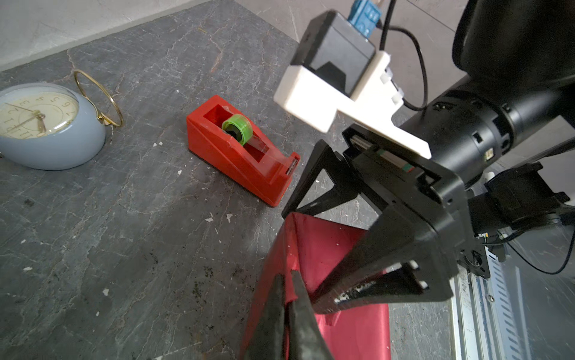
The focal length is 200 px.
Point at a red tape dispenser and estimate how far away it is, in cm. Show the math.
Pixel: (226, 140)
Edges: (191, 113), (289, 183)
Apparent size = sqrt((289 - 191)**2 + (183 - 113)**2) = 120 px
Physical size ~ 14.6 cm
Depth = focal length * physical size / apparent size = 200 * 14.6 / 120 = 24.3 cm
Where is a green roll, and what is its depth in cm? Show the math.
Pixel: (236, 125)
Edges: (232, 136), (246, 118)
Apparent size = sqrt((246 - 232)**2 + (136 - 118)**2) = 23 px
Physical size ~ 2.8 cm
Depth = focal length * physical size / apparent size = 200 * 2.8 / 23 = 24.3 cm
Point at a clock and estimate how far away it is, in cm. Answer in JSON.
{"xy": [52, 124], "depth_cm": 20.7}
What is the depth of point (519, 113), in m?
0.117
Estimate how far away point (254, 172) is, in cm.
25.9
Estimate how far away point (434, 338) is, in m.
0.278
